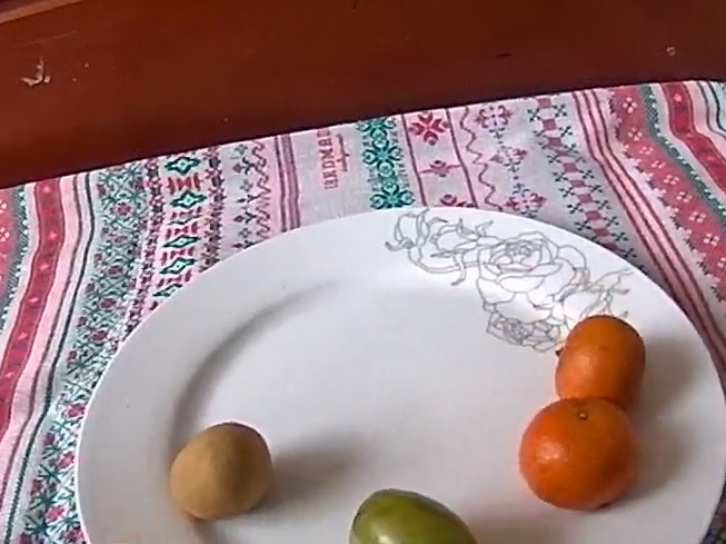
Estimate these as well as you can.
**Question:** Identify whichever of the brown fruit and the white plate lies farther from the camera.
**Answer:** the white plate

**Question:** With the gripper opened to 2 inches, will the brown fruit fit between the fingers? Answer yes or no.
**Answer:** yes

